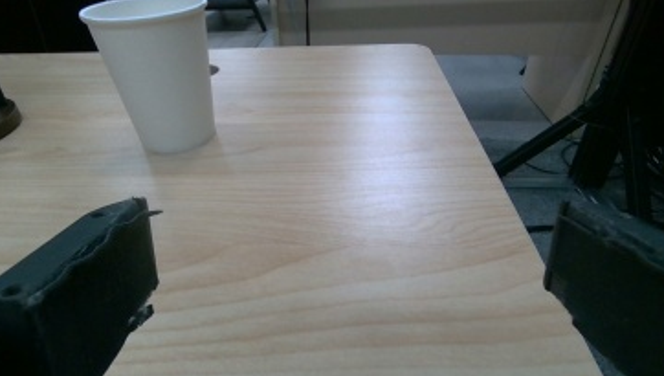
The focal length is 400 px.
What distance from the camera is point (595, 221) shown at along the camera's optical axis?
0.076 metres

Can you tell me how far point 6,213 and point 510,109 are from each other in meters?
1.980

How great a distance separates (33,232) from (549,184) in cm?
141.6

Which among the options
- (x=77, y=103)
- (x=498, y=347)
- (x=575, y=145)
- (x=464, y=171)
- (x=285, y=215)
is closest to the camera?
(x=498, y=347)

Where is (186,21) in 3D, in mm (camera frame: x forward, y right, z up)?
(227, -85, 97)

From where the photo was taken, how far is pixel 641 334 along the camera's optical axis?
67 mm

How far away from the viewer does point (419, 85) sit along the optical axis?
0.365m

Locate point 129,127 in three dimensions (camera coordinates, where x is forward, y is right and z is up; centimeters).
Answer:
(30.6, -15.9, 4.8)

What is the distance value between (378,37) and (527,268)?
1.421 m

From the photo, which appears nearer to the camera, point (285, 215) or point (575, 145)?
point (285, 215)

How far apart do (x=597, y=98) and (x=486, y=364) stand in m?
1.242

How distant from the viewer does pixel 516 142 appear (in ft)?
5.287

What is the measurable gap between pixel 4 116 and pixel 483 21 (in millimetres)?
1463

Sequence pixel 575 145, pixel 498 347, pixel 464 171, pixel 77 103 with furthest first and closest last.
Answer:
pixel 575 145
pixel 77 103
pixel 464 171
pixel 498 347

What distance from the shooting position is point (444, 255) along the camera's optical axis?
0.617ft

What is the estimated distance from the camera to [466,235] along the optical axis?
0.200 metres

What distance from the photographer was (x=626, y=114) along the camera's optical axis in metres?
1.070

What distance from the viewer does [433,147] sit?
0.271 meters

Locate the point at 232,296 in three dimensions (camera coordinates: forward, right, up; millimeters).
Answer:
(169, -43, -46)

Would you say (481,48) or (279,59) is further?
(481,48)

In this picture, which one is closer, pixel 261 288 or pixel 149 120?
pixel 261 288

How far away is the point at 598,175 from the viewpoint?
1.285m

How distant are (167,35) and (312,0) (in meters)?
1.331
